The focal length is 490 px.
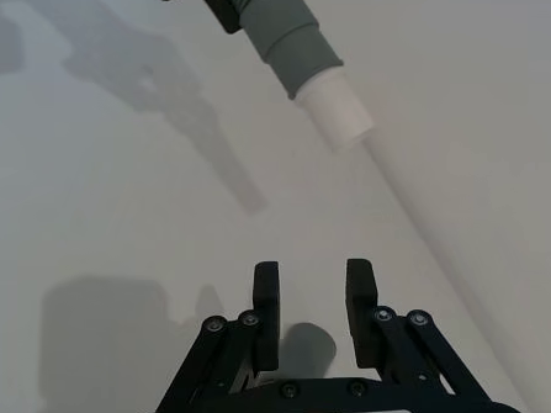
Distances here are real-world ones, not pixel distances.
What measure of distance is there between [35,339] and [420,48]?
1.203ft

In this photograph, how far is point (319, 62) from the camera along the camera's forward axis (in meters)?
0.18

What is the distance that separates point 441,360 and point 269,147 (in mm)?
233

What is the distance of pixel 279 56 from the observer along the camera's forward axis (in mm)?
181

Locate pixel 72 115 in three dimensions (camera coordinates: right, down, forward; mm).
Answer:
(-113, -50, 274)

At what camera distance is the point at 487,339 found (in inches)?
13.78

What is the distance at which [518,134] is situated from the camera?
382mm

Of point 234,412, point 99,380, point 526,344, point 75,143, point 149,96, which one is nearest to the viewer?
point 234,412

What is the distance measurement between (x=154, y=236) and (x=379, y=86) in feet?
0.94

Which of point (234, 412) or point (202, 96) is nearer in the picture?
point (234, 412)

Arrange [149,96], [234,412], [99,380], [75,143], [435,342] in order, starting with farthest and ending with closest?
1. [149,96]
2. [75,143]
3. [99,380]
4. [435,342]
5. [234,412]

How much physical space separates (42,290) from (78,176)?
2.61 inches

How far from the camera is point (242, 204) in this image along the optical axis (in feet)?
0.98

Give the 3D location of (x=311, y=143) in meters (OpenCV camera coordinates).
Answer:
(0.028, -0.048, 0.376)

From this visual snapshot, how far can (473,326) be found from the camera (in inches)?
13.85

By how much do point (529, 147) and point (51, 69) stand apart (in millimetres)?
345

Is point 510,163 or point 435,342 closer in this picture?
point 435,342

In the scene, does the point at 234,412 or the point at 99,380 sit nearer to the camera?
the point at 234,412

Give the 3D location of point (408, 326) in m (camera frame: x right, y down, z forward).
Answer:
(0.041, 0.037, 0.147)

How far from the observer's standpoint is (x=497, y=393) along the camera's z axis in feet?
1.05

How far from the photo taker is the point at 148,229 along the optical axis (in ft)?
0.84

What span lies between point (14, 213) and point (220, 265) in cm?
10.2

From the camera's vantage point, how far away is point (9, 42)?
0.28 meters
